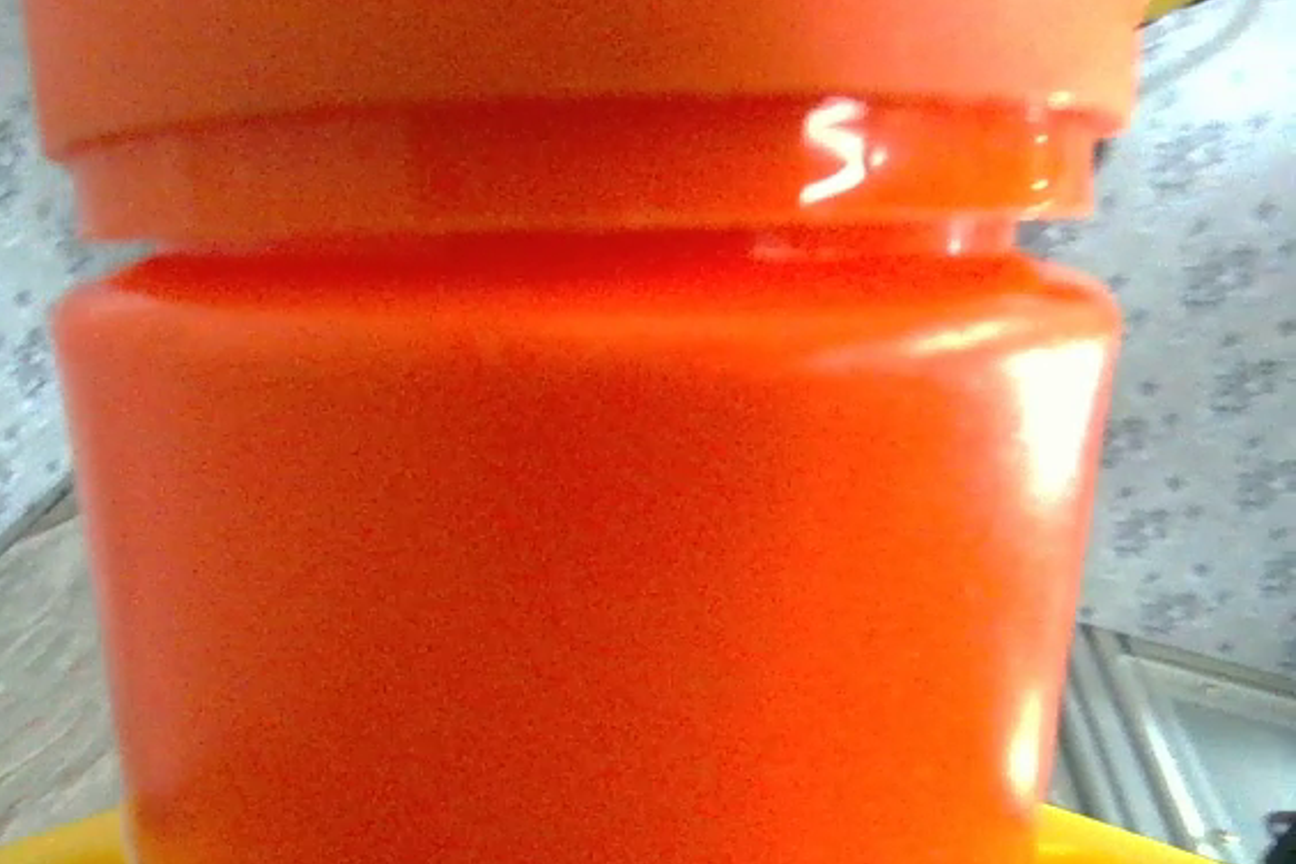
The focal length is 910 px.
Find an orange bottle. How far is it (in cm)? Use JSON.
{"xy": [584, 428], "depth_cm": 4.4}
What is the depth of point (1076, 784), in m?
0.598
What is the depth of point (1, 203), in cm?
51.1
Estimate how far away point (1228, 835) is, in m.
0.585
